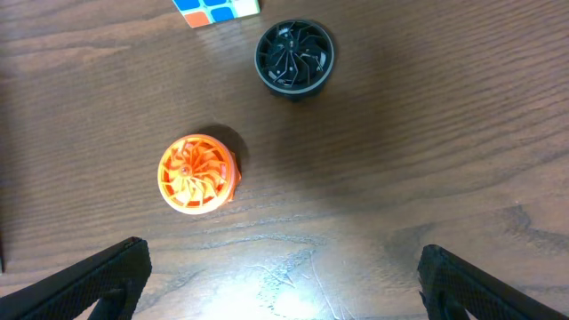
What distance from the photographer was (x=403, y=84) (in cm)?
19.9

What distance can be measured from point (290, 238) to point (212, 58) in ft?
0.477

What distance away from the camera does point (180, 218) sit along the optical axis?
0.678 feet

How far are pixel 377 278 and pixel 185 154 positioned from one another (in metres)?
0.148

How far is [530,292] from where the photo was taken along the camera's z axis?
0.569 feet

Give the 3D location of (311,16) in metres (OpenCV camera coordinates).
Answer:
(0.022, -0.106, 0.214)

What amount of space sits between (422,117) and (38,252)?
0.297 metres

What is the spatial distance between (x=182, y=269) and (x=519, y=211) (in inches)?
8.86

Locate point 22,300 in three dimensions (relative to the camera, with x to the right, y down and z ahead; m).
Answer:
(-0.054, 0.029, 0.059)

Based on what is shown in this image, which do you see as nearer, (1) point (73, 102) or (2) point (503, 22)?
(2) point (503, 22)

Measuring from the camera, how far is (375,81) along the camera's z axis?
202 mm

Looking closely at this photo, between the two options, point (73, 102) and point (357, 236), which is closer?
point (357, 236)

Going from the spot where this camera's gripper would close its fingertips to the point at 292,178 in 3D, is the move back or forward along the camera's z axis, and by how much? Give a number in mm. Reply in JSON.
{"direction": "forward", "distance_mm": 106}

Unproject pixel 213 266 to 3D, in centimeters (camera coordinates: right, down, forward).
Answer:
(-4.7, 7.5, 19.9)

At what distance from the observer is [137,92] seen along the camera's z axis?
224 mm

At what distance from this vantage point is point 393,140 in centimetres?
19.5

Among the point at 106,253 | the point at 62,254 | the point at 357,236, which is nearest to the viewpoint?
the point at 106,253

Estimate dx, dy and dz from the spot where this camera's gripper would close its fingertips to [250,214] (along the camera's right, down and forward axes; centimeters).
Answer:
(-2.2, 0.4, 10.6)

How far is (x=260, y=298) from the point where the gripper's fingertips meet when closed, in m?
0.115

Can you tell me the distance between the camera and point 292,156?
202mm

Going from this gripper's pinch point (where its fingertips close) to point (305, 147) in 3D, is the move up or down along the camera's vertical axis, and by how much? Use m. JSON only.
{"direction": "up", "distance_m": 0.043}

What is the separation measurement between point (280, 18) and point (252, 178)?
0.401 feet

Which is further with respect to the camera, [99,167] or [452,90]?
[99,167]

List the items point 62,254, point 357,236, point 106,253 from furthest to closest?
point 62,254
point 357,236
point 106,253

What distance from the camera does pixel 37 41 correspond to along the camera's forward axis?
0.241 meters

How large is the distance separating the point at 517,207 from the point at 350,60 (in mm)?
145

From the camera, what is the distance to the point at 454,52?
0.198 m
